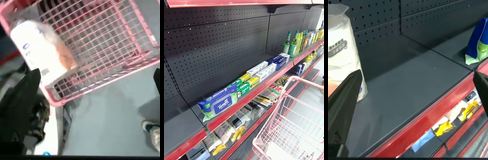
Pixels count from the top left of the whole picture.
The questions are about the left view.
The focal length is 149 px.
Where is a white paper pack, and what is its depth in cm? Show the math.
Position in the image: (38, 50)
Edge pixels: (25, 21), (61, 77)
Span in the image = sqrt((61 - 25)**2 + (77 - 21)**2) = 67 px
Actual span ~ 16.7 cm
Depth = focal length * actual span / span in the image = 149 * 16.7 / 67 = 37.1 cm
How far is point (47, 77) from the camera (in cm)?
37.0
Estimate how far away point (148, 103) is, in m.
1.132
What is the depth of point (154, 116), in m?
1.150
